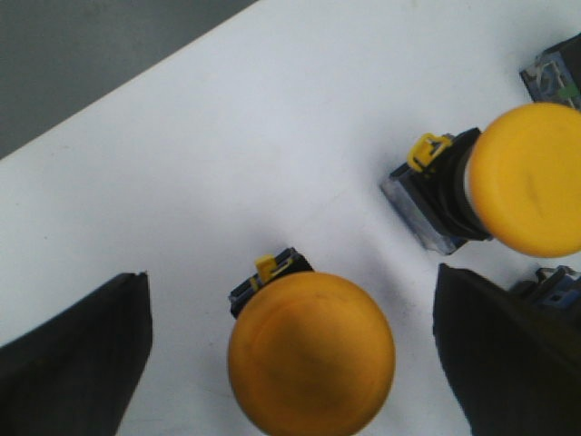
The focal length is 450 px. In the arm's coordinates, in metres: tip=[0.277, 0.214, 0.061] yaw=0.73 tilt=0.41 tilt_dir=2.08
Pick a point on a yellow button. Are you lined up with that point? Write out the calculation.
Yellow button: pixel (311, 353)
Going straight down, the gripper lands at: (289, 326)
Offset right in the picture ≈ 0.003 m
Offset up in the picture ≈ -0.003 m
Picture right, in the arm's axes = (cos(yaw), sin(yaw)) = (cos(0.73), sin(0.73)) = (0.745, 0.667)
Picture up, in the arm's axes = (-sin(yaw), cos(yaw)) = (-0.667, 0.745)
Move = offset right · picture right + offset up · picture up = 0.003 · (0.745, 0.667) + (-0.003) · (-0.667, 0.745) = (0.004, 0.000) m
New position = tip + move = (0.277, 0.214) + (0.004, 0.000) = (0.281, 0.214) m
Distance to move = √(0.004² + 0.000²) = 0.004 m
Lined up (within 0.02 m)? 0.004 < 0.02, so yes
